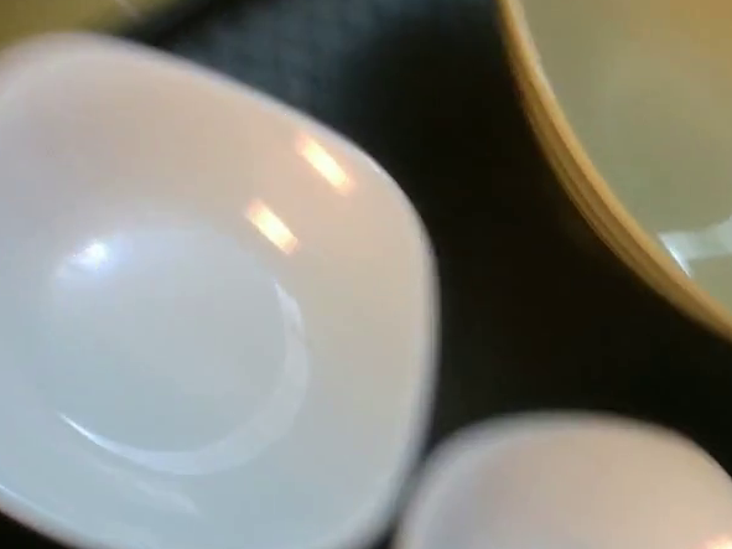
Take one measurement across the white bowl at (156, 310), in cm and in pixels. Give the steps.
Actual size ~ 13.3 cm
Edge pixels: (76, 547), (248, 88)
Apparent size = sqrt((248 - 76)**2 + (547 - 88)**2) = 490 px
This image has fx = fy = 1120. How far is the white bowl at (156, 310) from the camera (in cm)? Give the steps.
Distance from the camera = focal length * actual size / apparent size = 1120 * 13.3 / 490 = 30.4 cm
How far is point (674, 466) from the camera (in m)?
0.348
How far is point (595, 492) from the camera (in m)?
0.345
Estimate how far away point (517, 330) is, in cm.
36.5
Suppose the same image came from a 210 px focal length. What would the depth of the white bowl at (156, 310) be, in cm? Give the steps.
Distance from the camera = focal length * actual size / apparent size = 210 * 13.3 / 490 = 5.7 cm
